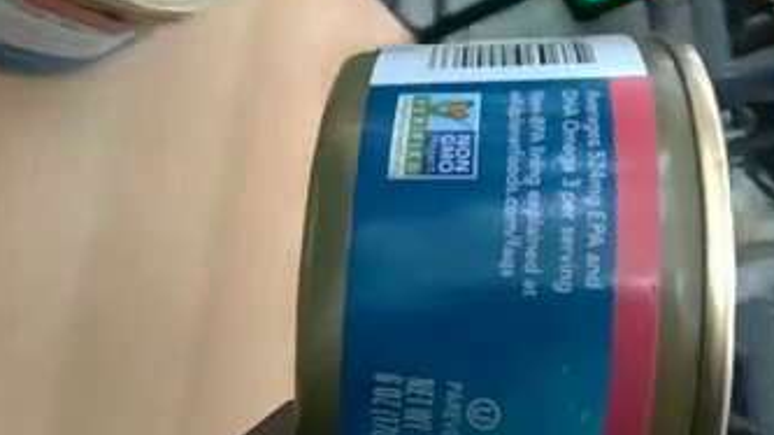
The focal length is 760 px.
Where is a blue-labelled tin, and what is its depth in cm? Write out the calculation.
Position in the image: (512, 326)
Edge pixels: (300, 323), (730, 335)
Size in the image = sqrt((730 - 300)^2 + (335 - 323)^2) = 430 px
Real size: about 4.7 cm
Distance = focal length * real size / size in the image = 760 * 4.7 / 430 = 8.3 cm
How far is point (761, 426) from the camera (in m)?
2.61
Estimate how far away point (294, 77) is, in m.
0.24
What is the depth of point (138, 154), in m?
0.18
